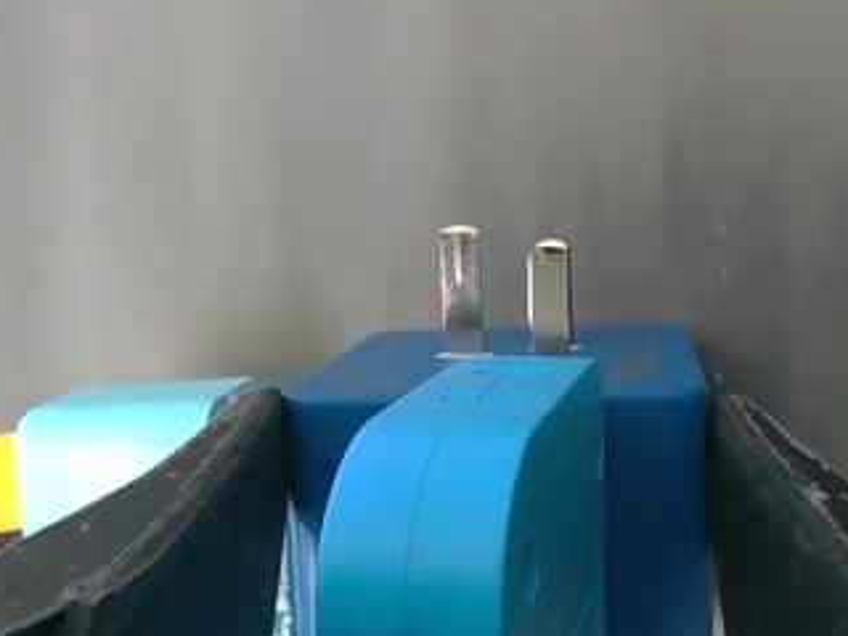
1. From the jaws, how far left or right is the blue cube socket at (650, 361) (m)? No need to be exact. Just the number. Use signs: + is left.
-0.02
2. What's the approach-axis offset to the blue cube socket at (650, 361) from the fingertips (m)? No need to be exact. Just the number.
0.01
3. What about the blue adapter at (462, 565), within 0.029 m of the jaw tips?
no
